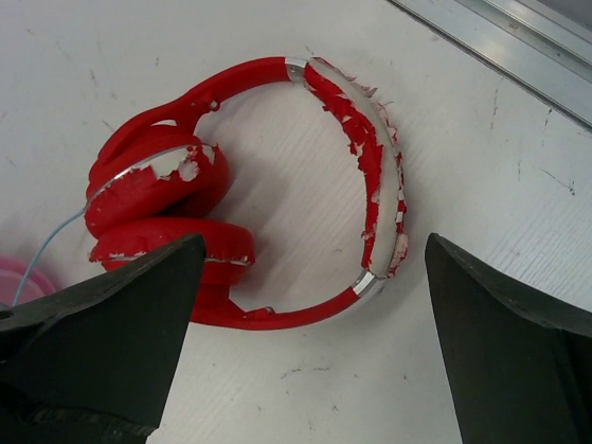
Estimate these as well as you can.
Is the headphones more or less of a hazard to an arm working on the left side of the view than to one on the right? more
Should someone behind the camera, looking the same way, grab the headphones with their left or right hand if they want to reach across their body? right
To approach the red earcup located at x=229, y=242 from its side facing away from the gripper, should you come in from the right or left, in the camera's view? left
